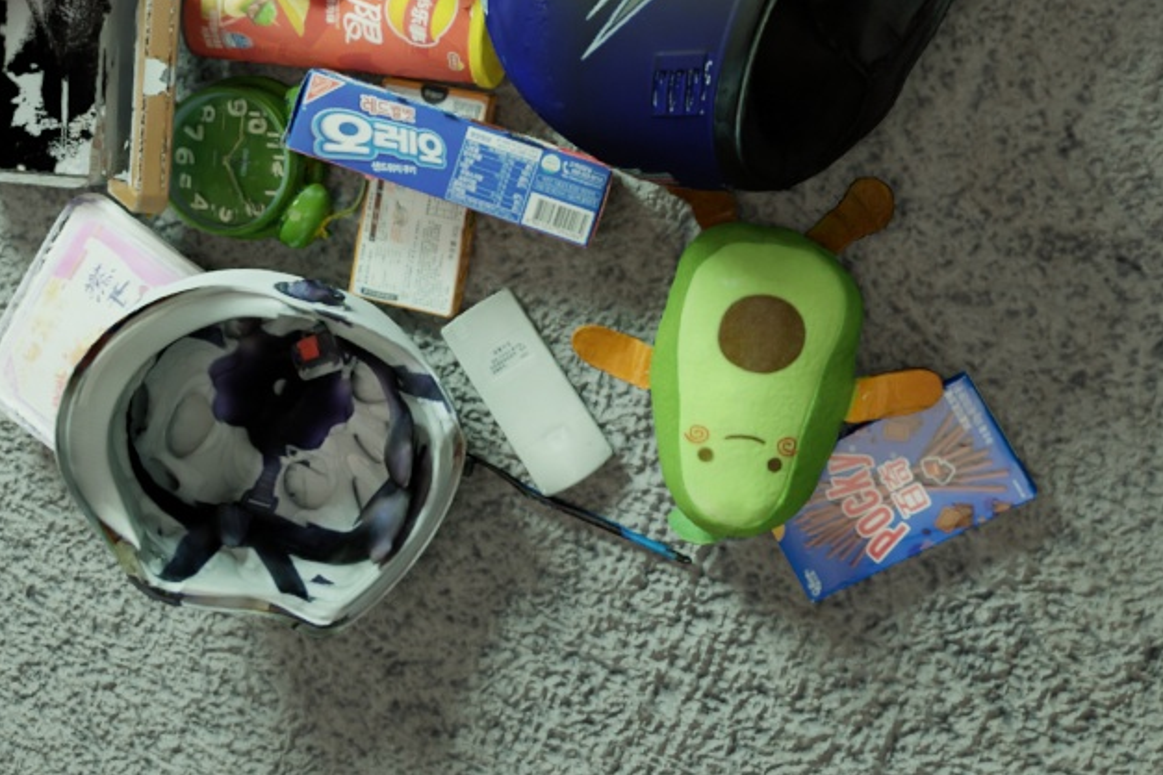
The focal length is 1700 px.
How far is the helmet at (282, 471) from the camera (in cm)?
111.2
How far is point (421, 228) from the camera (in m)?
1.138
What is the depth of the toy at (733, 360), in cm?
105.3
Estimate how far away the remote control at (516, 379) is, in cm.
113.4
